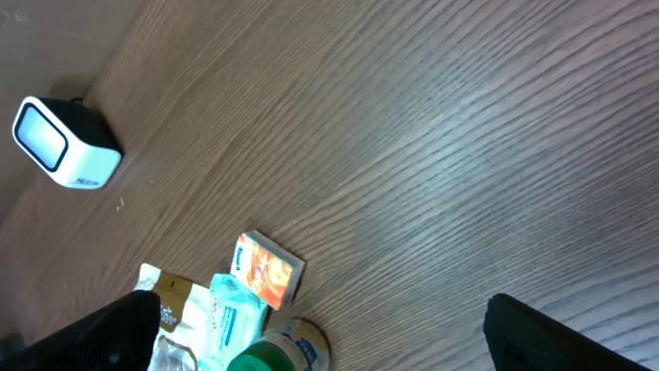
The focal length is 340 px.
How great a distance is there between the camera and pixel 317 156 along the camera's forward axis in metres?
0.35

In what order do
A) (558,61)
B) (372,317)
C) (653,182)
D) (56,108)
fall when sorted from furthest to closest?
1. (56,108)
2. (372,317)
3. (558,61)
4. (653,182)

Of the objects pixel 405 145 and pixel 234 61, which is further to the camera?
pixel 234 61

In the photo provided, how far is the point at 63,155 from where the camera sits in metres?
0.47

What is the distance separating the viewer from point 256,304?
1.229 feet

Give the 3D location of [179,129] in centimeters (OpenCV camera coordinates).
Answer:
(-19.9, -7.4, 44.7)

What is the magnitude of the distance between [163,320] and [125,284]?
129mm

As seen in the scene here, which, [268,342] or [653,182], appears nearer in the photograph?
[653,182]

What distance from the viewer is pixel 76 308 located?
59.6 cm

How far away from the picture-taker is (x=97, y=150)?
0.47 m

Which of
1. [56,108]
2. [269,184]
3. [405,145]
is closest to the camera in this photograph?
[405,145]

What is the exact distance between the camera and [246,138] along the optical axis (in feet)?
1.29

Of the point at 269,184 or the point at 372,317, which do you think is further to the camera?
the point at 269,184

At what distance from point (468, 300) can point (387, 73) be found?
0.21 m

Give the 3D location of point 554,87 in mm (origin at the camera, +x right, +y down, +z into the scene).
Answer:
(167, -72, 253)

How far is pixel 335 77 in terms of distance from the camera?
337 mm

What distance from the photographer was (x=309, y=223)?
0.36 metres

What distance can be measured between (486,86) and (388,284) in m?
0.19

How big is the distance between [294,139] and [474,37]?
191mm

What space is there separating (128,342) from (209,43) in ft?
1.34

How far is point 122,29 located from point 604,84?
0.58 m

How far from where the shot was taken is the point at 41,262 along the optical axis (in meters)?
0.65

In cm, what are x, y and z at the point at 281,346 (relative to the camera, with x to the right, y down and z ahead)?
(-4.4, 14.7, 31.0)
